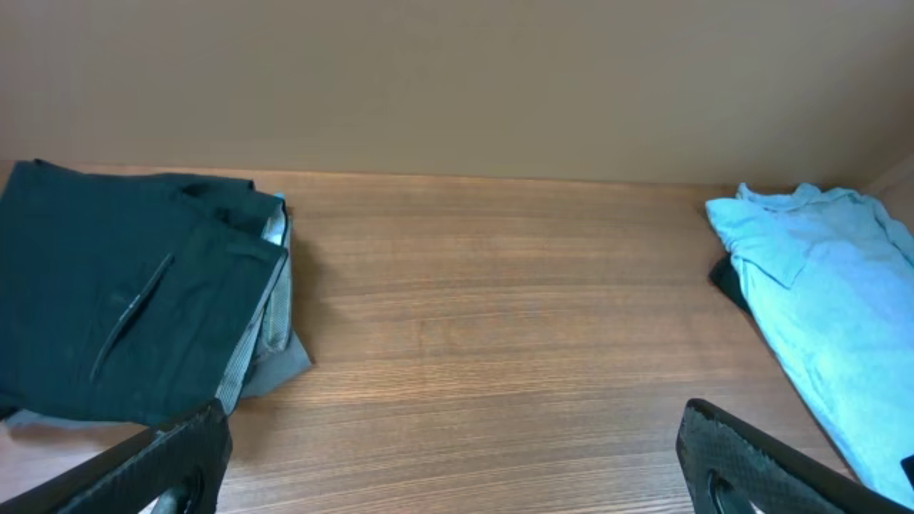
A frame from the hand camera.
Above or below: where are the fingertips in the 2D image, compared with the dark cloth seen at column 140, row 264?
below

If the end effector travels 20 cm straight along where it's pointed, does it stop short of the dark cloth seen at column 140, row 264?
yes

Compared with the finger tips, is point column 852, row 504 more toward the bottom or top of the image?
bottom

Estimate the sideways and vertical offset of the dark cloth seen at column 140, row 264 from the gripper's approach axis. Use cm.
left 28.7 cm, down 11.6 cm

